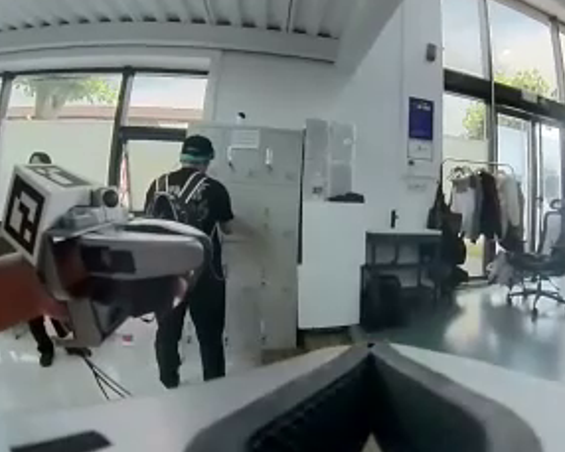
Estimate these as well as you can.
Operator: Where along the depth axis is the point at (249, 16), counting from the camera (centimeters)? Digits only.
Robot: 241.9
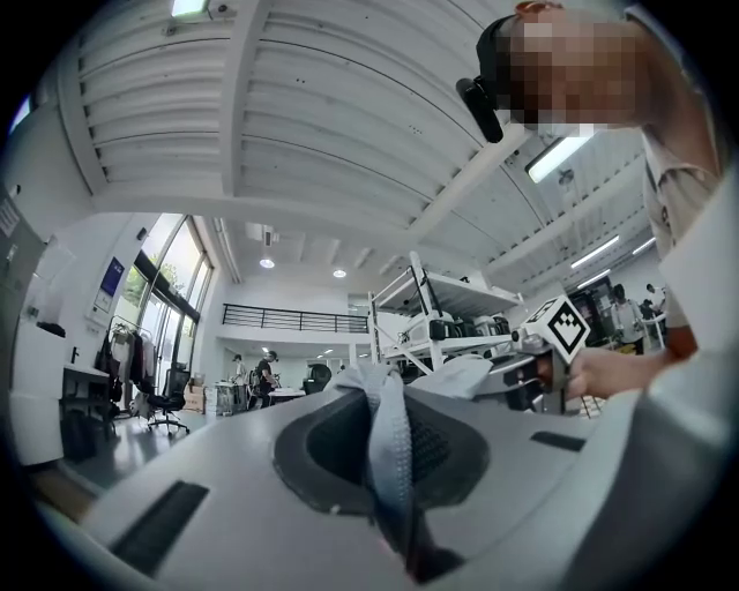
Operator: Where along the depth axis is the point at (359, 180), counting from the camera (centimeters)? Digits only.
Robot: 146.1
